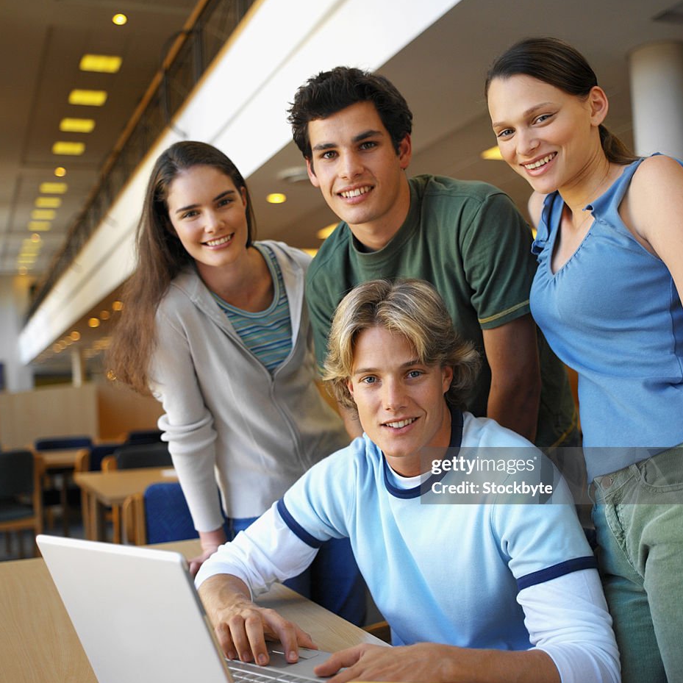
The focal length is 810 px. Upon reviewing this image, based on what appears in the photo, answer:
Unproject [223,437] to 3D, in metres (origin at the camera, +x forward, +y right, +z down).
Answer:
(2.02, -0.29, 0.24)

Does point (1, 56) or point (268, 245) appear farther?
point (1, 56)

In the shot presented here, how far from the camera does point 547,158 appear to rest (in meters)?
1.33

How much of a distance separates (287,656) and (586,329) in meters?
0.67

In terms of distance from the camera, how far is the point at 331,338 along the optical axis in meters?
1.49

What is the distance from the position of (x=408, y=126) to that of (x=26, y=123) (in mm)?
8762

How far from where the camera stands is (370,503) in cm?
141

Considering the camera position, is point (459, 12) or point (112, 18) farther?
point (112, 18)

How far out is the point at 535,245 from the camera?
1.45 meters

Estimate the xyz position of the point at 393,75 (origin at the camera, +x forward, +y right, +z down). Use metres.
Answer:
(3.51, 0.22, -1.14)

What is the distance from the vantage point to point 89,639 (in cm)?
109

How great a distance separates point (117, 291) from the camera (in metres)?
9.95

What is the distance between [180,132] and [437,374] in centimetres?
556

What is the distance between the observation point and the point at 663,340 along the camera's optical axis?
47.4 inches

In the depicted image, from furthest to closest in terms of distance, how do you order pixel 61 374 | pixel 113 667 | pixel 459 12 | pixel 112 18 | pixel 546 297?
pixel 61 374 > pixel 112 18 > pixel 459 12 > pixel 546 297 > pixel 113 667

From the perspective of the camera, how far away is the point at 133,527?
114 inches

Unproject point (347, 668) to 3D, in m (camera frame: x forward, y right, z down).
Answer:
(1.05, 0.01, 0.42)

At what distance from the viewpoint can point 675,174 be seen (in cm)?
116

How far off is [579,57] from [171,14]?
677 cm

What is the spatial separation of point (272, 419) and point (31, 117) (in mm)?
8418

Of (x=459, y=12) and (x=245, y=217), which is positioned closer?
(x=245, y=217)

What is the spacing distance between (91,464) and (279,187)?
2.81 m

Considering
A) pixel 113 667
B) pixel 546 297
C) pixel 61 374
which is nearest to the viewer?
pixel 113 667
